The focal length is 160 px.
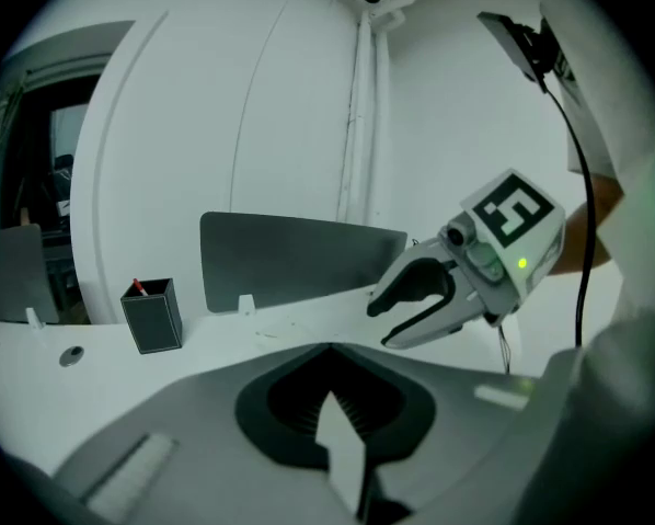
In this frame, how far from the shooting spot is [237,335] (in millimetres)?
307

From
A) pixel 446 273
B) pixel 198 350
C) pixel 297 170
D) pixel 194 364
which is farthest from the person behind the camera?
pixel 297 170

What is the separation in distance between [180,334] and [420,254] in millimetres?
429

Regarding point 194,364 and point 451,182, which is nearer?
point 194,364

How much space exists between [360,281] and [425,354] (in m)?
0.362

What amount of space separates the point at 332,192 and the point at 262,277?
1.872ft

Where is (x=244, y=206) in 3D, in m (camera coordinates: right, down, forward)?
(-0.296, -0.201, 0.536)

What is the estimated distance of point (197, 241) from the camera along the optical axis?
46.0 centimetres

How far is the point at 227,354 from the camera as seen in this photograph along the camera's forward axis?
9.90 inches

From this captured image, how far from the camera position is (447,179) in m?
0.735

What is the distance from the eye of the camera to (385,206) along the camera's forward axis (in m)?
0.898

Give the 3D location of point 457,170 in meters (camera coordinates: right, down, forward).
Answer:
(0.705, -0.496, 0.691)

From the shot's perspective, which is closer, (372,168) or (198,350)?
(198,350)

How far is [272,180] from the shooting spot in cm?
57.5

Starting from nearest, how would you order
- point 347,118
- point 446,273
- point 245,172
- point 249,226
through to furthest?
1. point 446,273
2. point 249,226
3. point 245,172
4. point 347,118

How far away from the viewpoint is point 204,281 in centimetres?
30.8

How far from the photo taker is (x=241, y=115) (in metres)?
0.423

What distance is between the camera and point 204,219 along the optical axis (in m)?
0.281

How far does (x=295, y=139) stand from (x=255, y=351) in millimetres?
743

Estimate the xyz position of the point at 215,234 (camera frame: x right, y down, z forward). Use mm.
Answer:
(-234, -60, 301)

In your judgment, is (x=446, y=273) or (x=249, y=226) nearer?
(x=446, y=273)

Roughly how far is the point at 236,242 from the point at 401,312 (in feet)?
1.637

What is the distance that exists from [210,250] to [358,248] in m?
0.443
